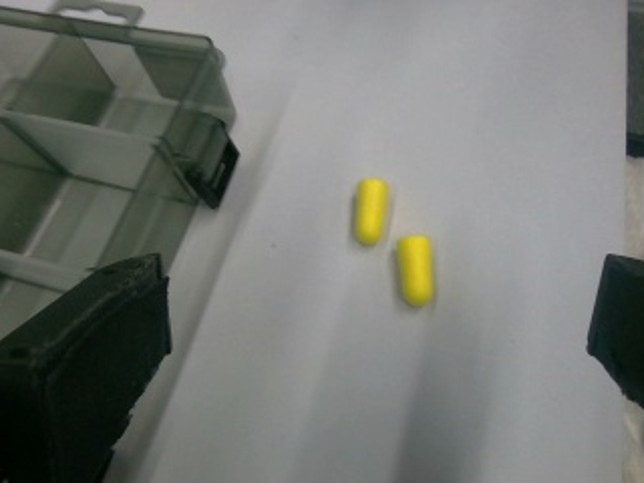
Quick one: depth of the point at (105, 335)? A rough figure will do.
7 cm
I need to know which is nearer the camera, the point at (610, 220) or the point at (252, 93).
the point at (610, 220)
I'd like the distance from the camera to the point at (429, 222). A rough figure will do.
17 cm
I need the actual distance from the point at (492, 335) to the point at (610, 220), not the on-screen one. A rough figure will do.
7 cm
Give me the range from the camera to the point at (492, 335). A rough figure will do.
15 cm
